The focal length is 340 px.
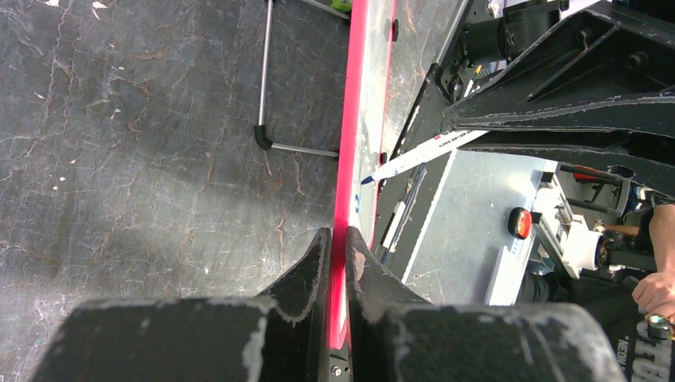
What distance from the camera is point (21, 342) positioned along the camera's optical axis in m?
0.234

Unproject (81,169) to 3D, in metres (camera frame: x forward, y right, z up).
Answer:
(0.244, -0.187, 0.016)

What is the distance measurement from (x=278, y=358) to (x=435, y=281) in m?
0.564

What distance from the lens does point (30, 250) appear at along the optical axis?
23.1cm

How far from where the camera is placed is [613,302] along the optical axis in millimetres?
845

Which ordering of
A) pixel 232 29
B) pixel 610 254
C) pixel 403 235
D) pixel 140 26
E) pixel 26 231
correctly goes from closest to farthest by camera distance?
pixel 26 231, pixel 140 26, pixel 232 29, pixel 403 235, pixel 610 254

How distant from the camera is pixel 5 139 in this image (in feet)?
0.712

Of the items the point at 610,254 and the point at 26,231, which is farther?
the point at 610,254

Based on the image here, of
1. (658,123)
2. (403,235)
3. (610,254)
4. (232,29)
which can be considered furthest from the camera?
(610,254)

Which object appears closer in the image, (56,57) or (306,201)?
(56,57)

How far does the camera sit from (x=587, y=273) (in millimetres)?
979

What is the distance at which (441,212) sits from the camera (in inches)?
22.13

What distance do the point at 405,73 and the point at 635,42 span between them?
0.344 meters

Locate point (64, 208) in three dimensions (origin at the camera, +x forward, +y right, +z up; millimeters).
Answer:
(240, -196, -11)

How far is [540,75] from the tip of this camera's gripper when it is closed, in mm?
127

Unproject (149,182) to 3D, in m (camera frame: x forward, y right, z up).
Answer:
(0.274, -0.155, 0.008)

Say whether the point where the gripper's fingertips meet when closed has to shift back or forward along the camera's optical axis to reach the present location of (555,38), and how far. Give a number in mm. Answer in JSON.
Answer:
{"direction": "forward", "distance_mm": 19}

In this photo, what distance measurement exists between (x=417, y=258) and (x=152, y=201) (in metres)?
0.383

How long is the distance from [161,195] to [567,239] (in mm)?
1054

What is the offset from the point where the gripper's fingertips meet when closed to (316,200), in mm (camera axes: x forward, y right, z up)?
(239, -28, 10)

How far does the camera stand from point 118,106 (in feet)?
0.834

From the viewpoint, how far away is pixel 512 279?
767 millimetres

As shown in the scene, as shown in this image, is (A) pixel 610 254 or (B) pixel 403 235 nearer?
(B) pixel 403 235

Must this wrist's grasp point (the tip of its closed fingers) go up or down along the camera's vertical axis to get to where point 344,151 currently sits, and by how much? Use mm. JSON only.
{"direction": "up", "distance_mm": 35}

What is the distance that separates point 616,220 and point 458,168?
1.189 m

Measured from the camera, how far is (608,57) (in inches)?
6.10

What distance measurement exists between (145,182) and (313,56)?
8.20 inches
